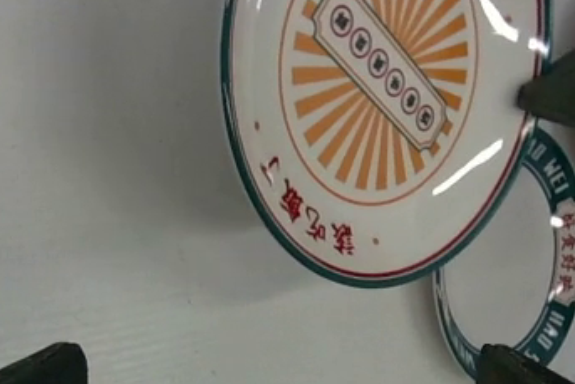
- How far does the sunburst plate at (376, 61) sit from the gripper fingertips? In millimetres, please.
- about 170 mm
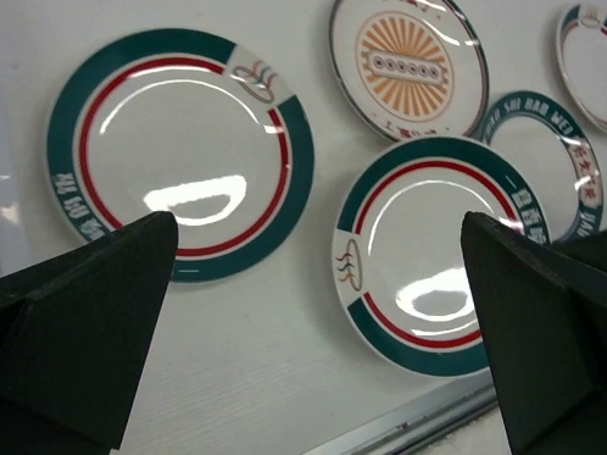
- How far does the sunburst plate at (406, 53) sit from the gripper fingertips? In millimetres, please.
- about 380 mm
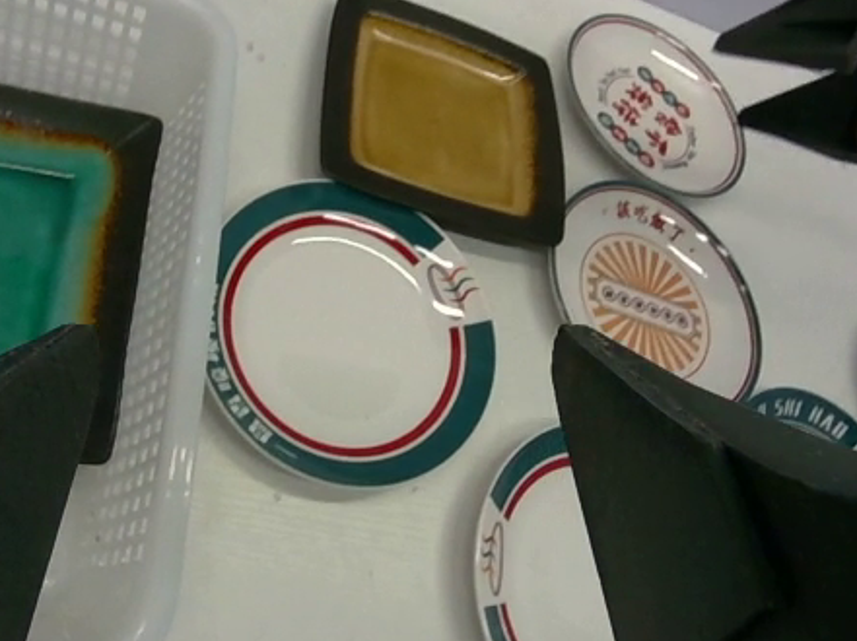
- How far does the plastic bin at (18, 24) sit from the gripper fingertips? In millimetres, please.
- about 343 mm
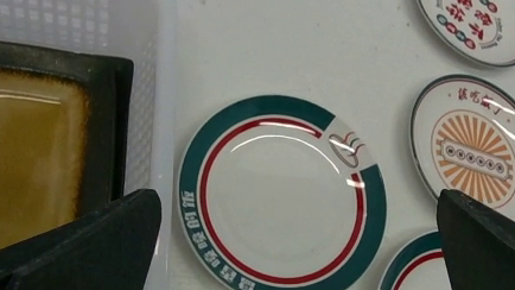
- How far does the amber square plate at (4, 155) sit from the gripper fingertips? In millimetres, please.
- about 287 mm
